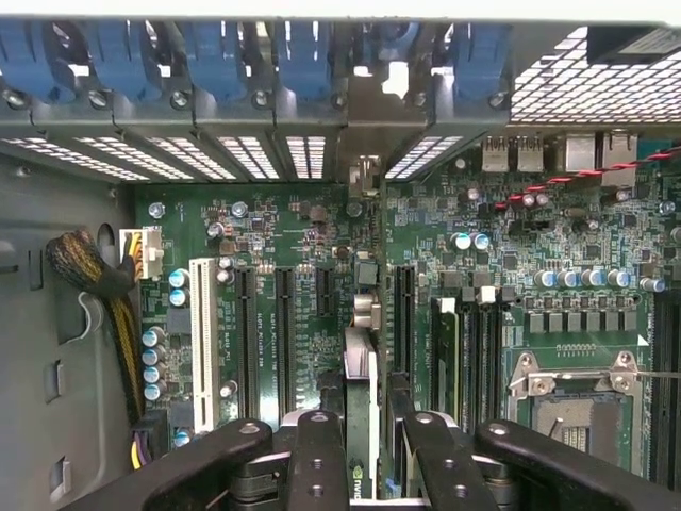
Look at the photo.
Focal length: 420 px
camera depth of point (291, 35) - 90 millimetres
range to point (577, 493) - 81 millimetres
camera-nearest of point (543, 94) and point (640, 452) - point (543, 94)
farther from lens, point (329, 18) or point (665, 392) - point (665, 392)
